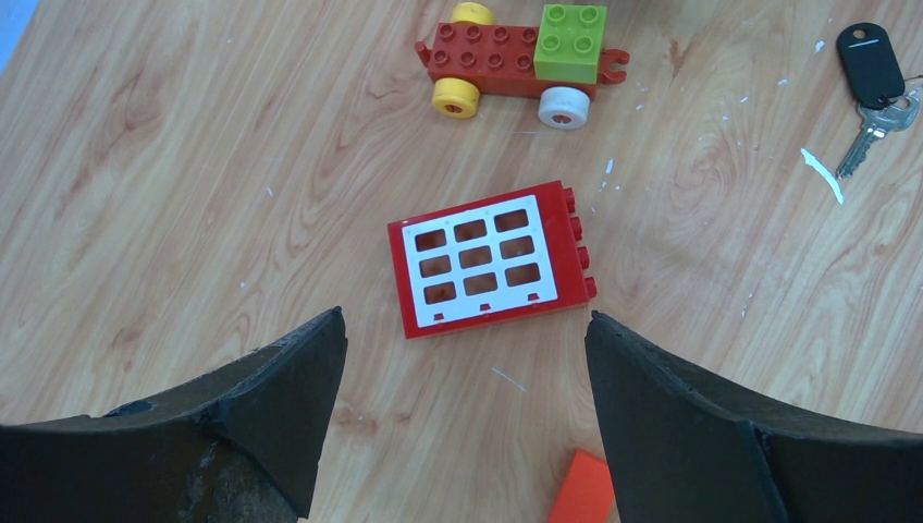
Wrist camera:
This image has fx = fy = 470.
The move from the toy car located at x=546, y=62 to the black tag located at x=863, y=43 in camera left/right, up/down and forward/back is 17 centimeters right, 1 centimeter up and 1 centimeter forward.
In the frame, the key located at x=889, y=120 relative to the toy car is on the right.
